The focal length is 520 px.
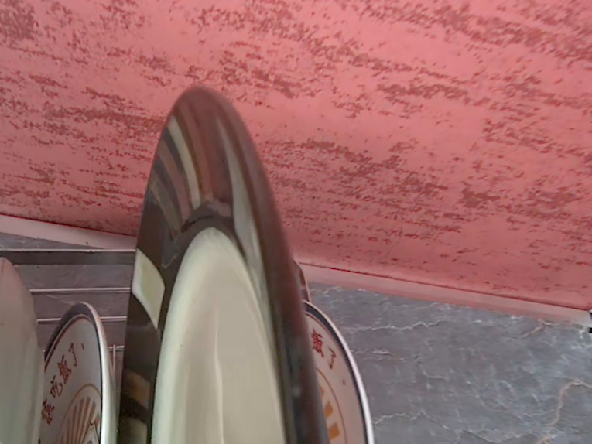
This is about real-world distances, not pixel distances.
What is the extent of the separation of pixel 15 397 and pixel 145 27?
0.244 metres

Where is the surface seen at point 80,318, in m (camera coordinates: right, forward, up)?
(-0.119, 0.291, -0.050)

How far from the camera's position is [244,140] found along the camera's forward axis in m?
0.103

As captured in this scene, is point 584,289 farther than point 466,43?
Yes

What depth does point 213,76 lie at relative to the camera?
387 mm

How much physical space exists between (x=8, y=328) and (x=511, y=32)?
346mm

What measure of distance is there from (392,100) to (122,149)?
22.1cm

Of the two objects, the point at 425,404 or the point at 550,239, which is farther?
the point at 550,239

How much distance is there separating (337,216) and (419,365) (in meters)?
0.152

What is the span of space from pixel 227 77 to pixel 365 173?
0.469ft

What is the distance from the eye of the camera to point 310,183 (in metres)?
0.463

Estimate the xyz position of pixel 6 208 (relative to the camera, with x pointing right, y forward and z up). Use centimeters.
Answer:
(-26.7, 49.1, 1.1)

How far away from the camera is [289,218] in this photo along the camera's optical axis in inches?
19.50

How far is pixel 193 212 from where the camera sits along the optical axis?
154mm

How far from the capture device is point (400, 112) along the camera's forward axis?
0.409 metres

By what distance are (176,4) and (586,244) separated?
1.458ft

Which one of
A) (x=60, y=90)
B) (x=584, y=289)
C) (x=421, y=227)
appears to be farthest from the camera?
(x=584, y=289)

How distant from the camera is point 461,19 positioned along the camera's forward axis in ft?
1.169

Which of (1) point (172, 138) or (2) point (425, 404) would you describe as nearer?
(1) point (172, 138)

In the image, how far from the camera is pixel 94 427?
256 millimetres

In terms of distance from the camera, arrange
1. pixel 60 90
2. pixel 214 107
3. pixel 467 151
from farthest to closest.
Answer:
pixel 467 151 > pixel 60 90 > pixel 214 107

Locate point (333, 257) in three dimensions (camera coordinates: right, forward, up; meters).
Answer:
(0.039, 0.540, -0.036)

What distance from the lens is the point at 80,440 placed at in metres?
0.273
